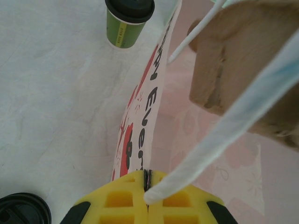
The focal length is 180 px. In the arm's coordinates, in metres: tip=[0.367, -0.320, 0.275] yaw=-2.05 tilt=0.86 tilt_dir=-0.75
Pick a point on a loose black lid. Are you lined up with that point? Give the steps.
Loose black lid: at (21, 211)
Spot straight below the gripper: (148, 181)
Offset right in the picture ≈ -0.113 m
Offset up in the picture ≈ -0.038 m
Picture right, in the arm's axes = (cos(yaw), sin(yaw)) = (cos(-2.05), sin(-2.05)) = (-0.461, -0.887)
Picture up, in the arm's axes = (-sin(yaw), cos(yaw)) = (0.887, -0.461)
Move = offset right * picture right + offset up * picture up = -0.113 * (-0.461, -0.887) + (-0.038) * (0.887, -0.461) = (0.018, 0.118) m
Target = tip + move = (0.367, -0.320) + (0.018, 0.118) = (0.385, -0.202) m
Distance to move = sqrt(0.018^2 + 0.118^2) = 0.119 m
Lined up (within 0.02 m)? 0.119 >= 0.02, so no
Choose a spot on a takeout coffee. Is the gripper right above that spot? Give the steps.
Takeout coffee: at (129, 21)
Spot straight below the gripper: (148, 181)
Offset right in the picture ≈ 0.014 m, ignoring height (the point only appears left of the landing spot because of the viewpoint)
Offset up in the picture ≈ 0.259 m
Picture right, in the arm's axes = (cos(yaw), sin(yaw)) = (cos(-2.05), sin(-2.05)) = (-0.461, -0.887)
Picture up, in the arm's axes = (-sin(yaw), cos(yaw)) = (0.887, -0.461)
Move = offset right * picture right + offset up * picture up = 0.014 * (-0.461, -0.887) + 0.259 * (0.887, -0.461) = (0.223, -0.132) m
Target = tip + move = (0.367, -0.320) + (0.223, -0.132) = (0.590, -0.452) m
Distance to move = sqrt(0.223^2 + (-0.132)^2) = 0.259 m
Lined up (within 0.02 m)? 0.259 >= 0.02, so no
